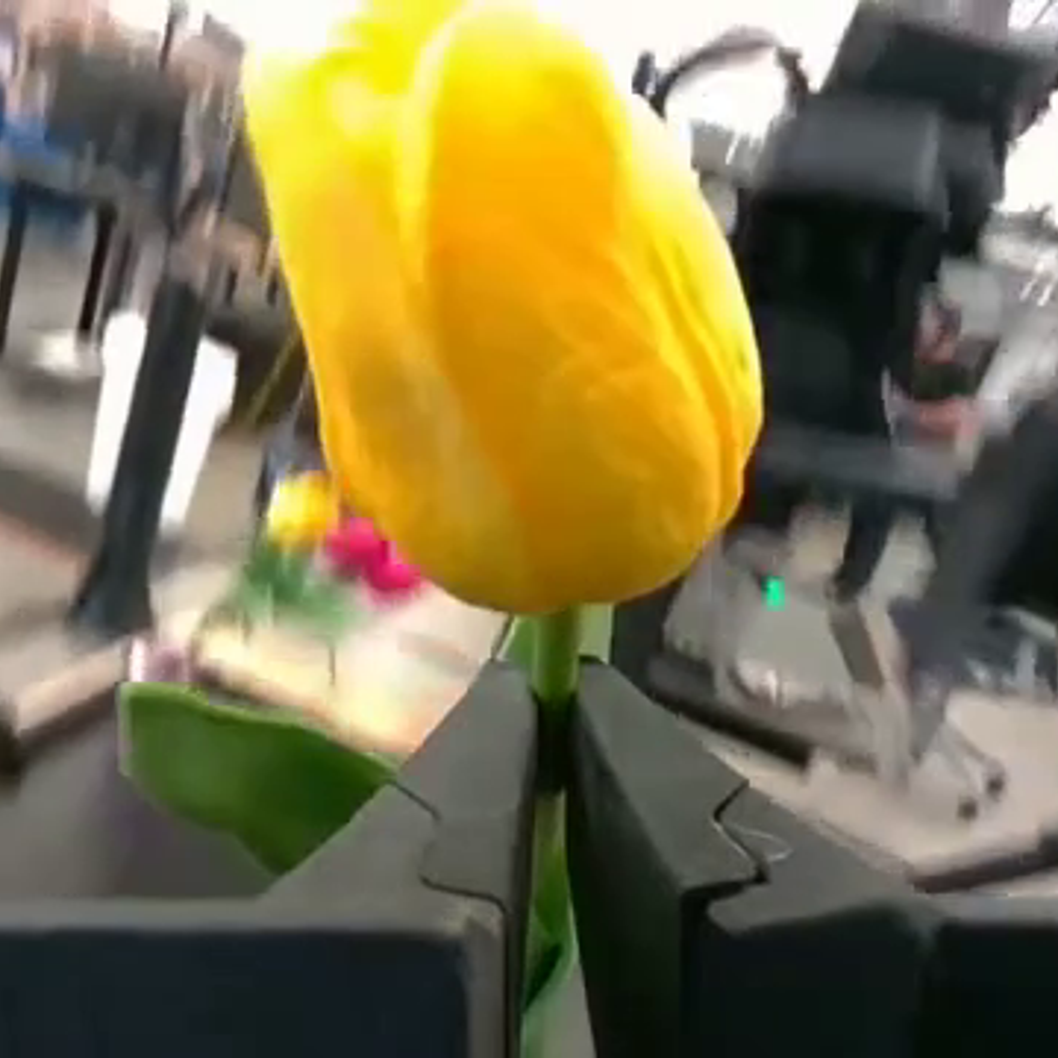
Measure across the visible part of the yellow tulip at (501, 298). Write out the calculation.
True size ≈ 4.2 cm
Edge pixels: (306, 345), (723, 245)
Size in the image = √((723 − 306)² + (345 − 245)²) = 429 px
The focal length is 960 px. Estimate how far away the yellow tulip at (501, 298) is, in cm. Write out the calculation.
Distance from the camera = focal length × true size / size in the image = 960 × 4.2 / 429 = 9.4 cm
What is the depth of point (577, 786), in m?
0.09
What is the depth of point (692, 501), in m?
0.09
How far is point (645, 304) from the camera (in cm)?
8.8
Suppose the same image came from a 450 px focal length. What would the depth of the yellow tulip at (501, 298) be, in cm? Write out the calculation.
Distance from the camera = focal length × true size / size in the image = 450 × 4.2 / 429 = 4.4 cm
